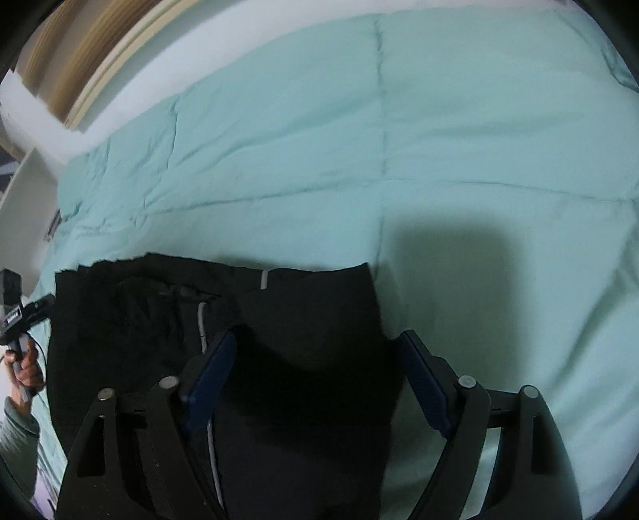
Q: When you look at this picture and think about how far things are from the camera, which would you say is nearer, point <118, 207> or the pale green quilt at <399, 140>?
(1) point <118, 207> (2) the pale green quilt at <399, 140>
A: (2) the pale green quilt at <399, 140>
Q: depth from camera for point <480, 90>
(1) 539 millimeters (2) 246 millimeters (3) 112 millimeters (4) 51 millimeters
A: (3) 112 millimeters
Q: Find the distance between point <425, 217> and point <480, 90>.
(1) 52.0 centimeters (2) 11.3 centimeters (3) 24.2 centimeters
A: (2) 11.3 centimeters
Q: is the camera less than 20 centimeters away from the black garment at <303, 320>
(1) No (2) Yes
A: (2) Yes
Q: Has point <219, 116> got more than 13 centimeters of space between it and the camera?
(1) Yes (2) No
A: (1) Yes
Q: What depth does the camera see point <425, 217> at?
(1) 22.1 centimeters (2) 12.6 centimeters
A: (2) 12.6 centimeters
